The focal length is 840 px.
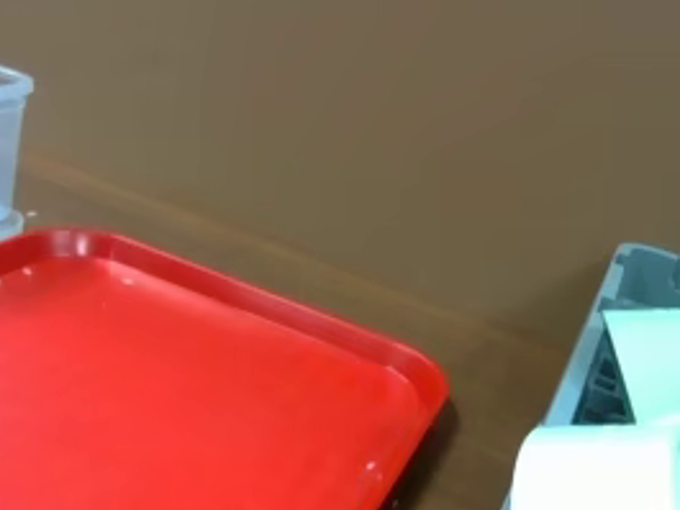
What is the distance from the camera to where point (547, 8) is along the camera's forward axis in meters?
0.560

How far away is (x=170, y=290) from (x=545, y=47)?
0.993 feet

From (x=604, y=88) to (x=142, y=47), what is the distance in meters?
0.364

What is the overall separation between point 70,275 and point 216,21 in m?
0.230

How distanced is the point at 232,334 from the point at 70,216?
7.86 inches

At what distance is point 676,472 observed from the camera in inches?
9.30

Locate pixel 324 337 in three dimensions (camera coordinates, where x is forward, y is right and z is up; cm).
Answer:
(54.9, -0.9, -5.4)

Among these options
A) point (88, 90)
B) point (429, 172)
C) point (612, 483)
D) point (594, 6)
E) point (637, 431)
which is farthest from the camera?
point (88, 90)

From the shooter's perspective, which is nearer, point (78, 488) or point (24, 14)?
point (78, 488)

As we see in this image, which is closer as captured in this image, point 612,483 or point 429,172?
point 612,483

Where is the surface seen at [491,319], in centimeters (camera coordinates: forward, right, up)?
(63.9, 11.9, -5.0)

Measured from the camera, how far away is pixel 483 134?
0.601 metres

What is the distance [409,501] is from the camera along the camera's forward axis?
0.416 meters

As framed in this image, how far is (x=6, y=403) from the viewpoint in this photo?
42.6cm

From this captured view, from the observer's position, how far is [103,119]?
0.729 meters

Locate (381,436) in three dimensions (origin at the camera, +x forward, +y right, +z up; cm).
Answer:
(46.1, 2.4, -10.2)

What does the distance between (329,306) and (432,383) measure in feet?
0.417

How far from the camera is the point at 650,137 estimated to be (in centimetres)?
55.5

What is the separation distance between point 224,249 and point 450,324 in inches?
7.28

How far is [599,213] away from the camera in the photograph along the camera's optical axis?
583 mm

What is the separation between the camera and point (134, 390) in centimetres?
45.7

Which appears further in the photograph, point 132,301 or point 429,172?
point 429,172

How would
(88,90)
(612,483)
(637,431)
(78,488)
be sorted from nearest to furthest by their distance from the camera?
(612,483) < (637,431) < (78,488) < (88,90)
